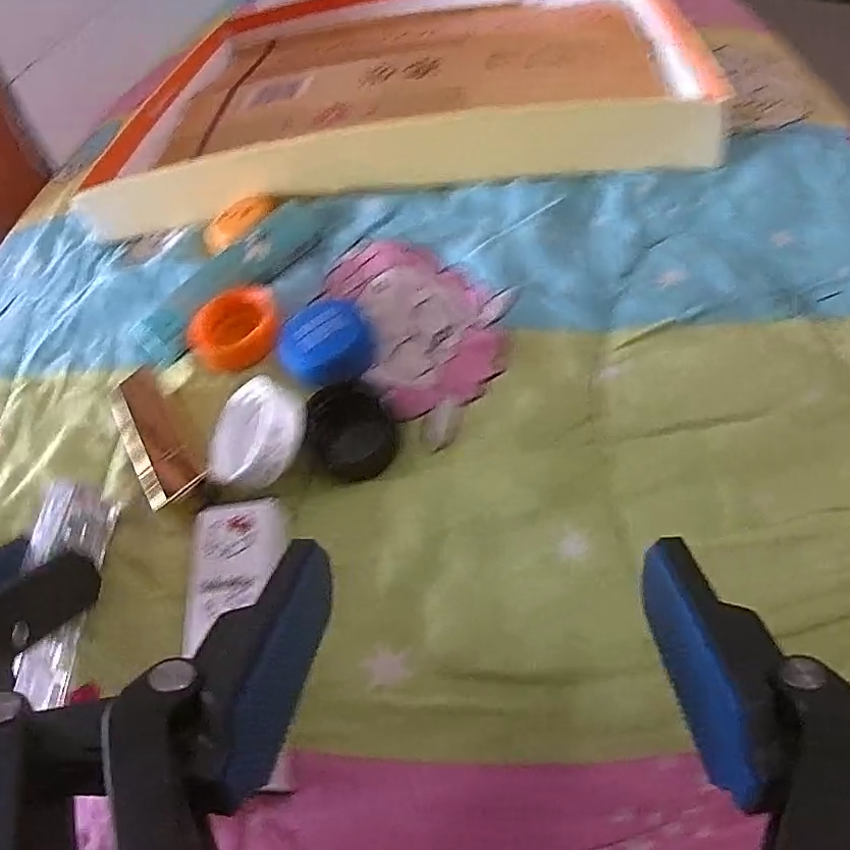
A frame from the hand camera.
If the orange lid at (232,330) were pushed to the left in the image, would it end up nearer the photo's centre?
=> no
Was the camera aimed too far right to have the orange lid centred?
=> yes
